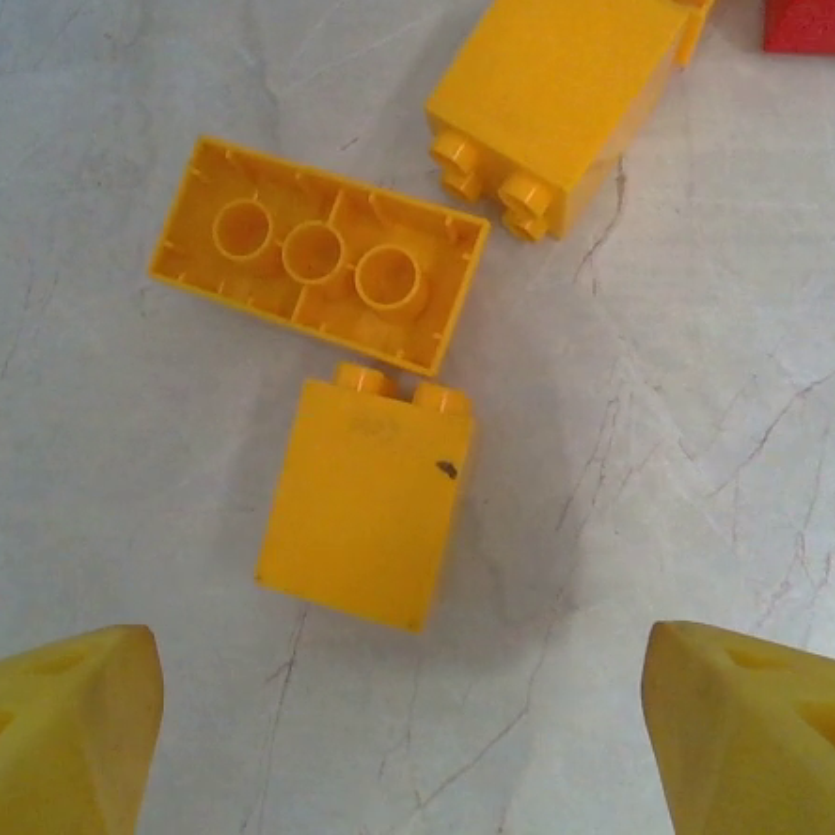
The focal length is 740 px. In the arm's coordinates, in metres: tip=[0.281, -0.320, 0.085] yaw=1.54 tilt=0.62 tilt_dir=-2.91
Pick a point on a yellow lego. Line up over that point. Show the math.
Yellow lego: at (373, 478)
Going straight down, the gripper lands at: (434, 620)
Offset right in the picture ≈ -0.011 m
Offset up in the picture ≈ 0.024 m
Picture right, in the arm's axes = (cos(yaw), sin(yaw)) = (cos(1.54), sin(1.54)) = (0.031, 1.000)
Picture up, in the arm's axes = (-sin(yaw), cos(yaw)) = (-1.000, 0.031)
Move = offset right × picture right + offset up × picture up = -0.011 × (0.031, 1.000) + 0.024 × (-1.000, 0.031) = (-0.024, -0.010) m
Goal = tip + move = (0.281, -0.320) + (-0.024, -0.010) = (0.257, -0.330) m
Distance to move = √((-0.024)² + (-0.010)²) = 0.026 m
Lined up to begin with (within 0.02 m)? 0.026 ≥ 0.02, so no
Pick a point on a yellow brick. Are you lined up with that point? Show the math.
Yellow brick: at (561, 72)
Going straight down, the gripper lands at: (434, 620)
Offset right in the picture ≈ 0.025 m
Offset up in the picture ≈ 0.096 m
Picture right, in the arm's axes = (cos(yaw), sin(yaw)) = (cos(1.54), sin(1.54)) = (0.031, 1.000)
Picture up, in the arm's axes = (-sin(yaw), cos(yaw)) = (-1.000, 0.031)
Move = offset right × picture right + offset up × picture up = 0.025 × (0.031, 1.000) + 0.096 × (-1.000, 0.031) = (-0.095, 0.028) m
Goal = tip + move = (0.281, -0.320) + (-0.095, 0.028) = (0.186, -0.292) m
Distance to move = √((-0.095)² + 0.028²) = 0.099 m
Lined up (within 0.02 m)? 0.099 ≥ 0.02, so no
